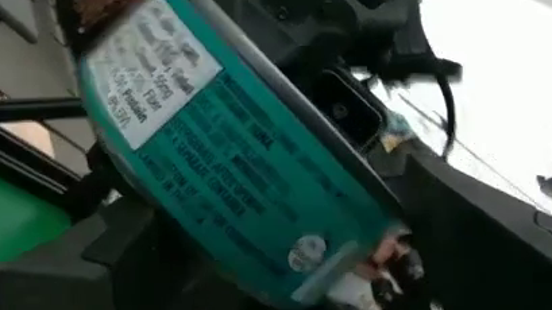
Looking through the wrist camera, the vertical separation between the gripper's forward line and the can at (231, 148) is 1.9 cm up.
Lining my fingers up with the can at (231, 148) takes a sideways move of 1.6 cm left.
